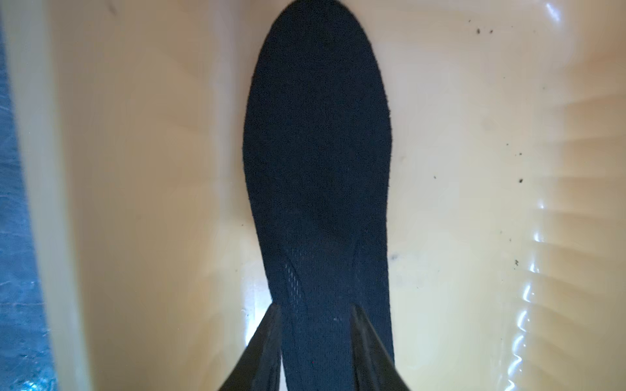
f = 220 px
The depth of the black insole at (318, 125) is 11 cm.
In the gripper's frame, the black insole at (318, 125) sits relative to its pointing line, up or down, at 7 cm up.
